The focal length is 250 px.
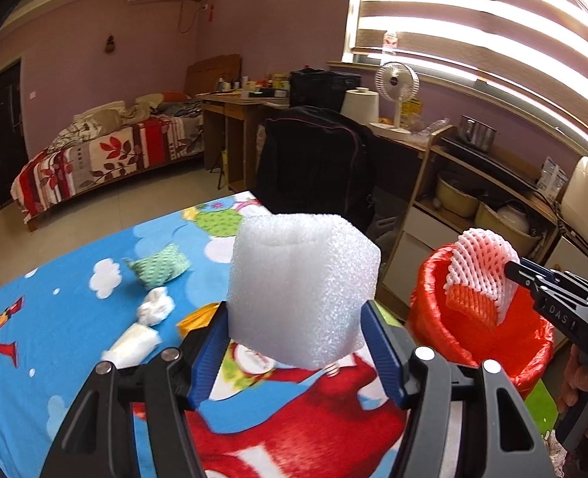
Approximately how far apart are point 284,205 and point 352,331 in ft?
2.99

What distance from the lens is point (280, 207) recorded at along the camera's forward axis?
100.7 centimetres

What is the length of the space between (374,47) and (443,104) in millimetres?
499

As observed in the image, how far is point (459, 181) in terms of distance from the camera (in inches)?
29.88

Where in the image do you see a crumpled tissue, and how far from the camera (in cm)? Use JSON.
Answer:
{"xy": [155, 311], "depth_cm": 23.4}

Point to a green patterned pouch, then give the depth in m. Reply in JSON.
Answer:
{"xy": [159, 265], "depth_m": 0.284}

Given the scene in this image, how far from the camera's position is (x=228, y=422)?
0.17 meters

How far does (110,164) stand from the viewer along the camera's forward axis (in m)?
1.52

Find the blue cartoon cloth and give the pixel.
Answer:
[79,301]

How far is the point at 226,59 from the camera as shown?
1790 mm

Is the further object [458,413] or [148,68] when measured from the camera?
[148,68]

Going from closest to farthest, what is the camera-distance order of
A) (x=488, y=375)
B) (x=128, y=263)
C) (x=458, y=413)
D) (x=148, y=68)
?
(x=488, y=375), (x=458, y=413), (x=128, y=263), (x=148, y=68)

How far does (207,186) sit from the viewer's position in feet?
6.09

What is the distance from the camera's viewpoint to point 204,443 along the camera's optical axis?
15.1 centimetres

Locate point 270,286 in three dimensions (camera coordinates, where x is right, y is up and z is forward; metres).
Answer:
(-0.009, -0.018, 0.091)

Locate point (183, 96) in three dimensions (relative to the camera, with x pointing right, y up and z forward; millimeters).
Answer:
(-1350, 1749, 2424)

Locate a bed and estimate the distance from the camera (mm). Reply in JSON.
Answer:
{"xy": [99, 157], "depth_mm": 1428}

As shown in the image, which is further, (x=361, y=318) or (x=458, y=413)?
(x=458, y=413)

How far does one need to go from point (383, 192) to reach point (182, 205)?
1.33 metres

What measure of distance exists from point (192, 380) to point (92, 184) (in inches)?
86.87

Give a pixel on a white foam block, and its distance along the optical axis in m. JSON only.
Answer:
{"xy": [303, 285], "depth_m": 0.086}

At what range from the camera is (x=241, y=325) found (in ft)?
0.32

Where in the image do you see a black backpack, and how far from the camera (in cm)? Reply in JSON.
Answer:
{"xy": [315, 169], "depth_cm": 84.6}
